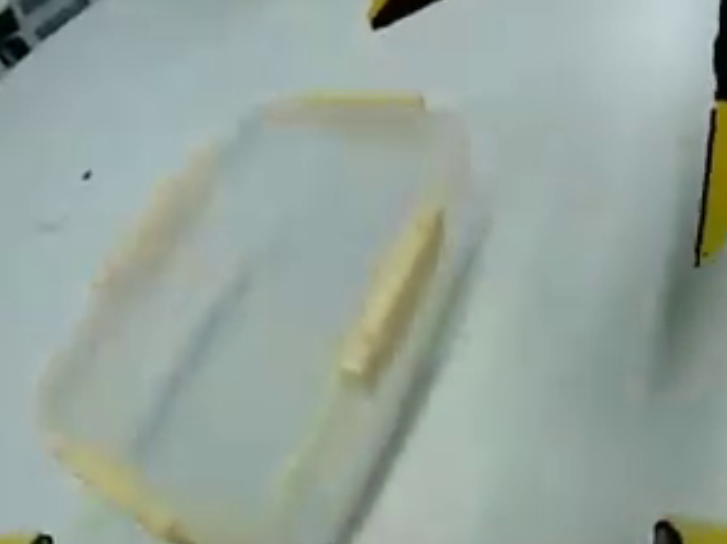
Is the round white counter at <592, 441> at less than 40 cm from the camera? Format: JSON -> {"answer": true}
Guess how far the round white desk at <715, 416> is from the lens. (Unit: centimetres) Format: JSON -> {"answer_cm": 16.6}
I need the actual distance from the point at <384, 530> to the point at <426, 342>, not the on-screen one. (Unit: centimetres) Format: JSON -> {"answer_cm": 8.1}
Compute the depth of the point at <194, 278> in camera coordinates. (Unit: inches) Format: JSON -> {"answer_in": 11.0}
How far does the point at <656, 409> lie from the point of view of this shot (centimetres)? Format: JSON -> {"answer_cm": 17.6}
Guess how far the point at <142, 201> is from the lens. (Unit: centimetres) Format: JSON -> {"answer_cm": 34.0}
